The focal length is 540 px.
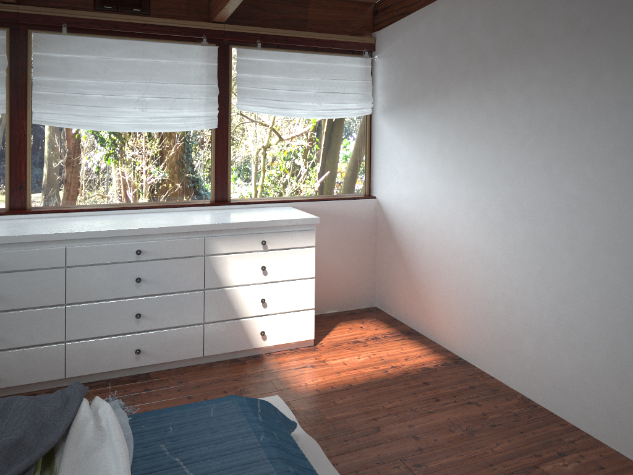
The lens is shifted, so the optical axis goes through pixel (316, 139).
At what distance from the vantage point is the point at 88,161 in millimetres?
3718

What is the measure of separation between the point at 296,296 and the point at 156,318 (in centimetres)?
90

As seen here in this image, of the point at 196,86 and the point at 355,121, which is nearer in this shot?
the point at 196,86

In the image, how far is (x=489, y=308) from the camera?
10.7 ft

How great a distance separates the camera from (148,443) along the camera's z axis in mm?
2000

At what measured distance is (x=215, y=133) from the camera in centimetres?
407

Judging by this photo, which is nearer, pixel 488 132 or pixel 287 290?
pixel 488 132

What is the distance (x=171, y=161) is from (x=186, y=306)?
111cm

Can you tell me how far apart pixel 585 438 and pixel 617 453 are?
0.15 meters

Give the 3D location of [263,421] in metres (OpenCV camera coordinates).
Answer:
(-0.22, 1.14, 2.19)

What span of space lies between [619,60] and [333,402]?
7.39 feet

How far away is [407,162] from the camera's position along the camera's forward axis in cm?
410

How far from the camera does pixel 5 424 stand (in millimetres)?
1876

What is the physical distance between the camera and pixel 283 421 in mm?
2484

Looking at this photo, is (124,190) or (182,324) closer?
(182,324)

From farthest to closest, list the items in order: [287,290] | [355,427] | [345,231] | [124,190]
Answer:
[345,231], [124,190], [287,290], [355,427]

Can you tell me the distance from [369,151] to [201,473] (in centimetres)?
307

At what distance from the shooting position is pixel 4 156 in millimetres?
3514

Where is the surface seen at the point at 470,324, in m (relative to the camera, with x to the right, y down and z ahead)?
(0.98, 1.17, 3.43)

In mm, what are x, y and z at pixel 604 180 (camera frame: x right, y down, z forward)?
(1369, 196, 2560)

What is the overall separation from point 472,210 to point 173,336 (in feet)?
6.58

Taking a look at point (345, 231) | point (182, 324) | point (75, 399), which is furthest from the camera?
point (345, 231)

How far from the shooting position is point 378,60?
14.8ft
